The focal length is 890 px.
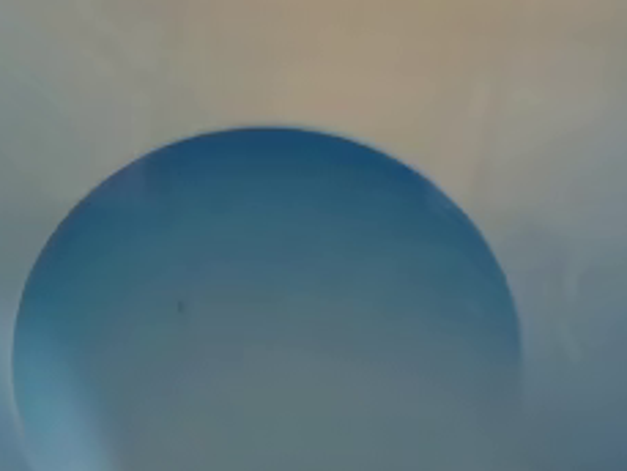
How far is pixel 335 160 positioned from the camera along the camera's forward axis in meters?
0.071

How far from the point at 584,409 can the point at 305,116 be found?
36 millimetres

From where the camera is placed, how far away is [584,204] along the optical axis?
0.244ft

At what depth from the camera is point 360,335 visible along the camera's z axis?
76mm

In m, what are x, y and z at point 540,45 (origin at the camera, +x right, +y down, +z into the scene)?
(0.017, -0.014, 0.070)

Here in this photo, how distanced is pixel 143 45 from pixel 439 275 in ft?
0.098

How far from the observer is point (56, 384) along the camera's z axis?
0.076 meters

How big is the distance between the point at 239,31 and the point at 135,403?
3.3cm

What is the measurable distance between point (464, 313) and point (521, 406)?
1.1 centimetres

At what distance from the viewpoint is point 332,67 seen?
7.0 centimetres

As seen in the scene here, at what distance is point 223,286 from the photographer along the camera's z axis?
0.243 ft

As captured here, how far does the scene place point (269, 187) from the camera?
0.072 meters

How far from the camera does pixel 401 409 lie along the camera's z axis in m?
0.078

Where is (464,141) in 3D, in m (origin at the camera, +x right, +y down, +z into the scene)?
(0.012, -0.007, 0.072)

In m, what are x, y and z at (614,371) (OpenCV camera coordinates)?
(0.026, 0.012, 0.079)

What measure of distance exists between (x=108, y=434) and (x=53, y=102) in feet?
0.095

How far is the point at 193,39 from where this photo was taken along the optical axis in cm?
6.8
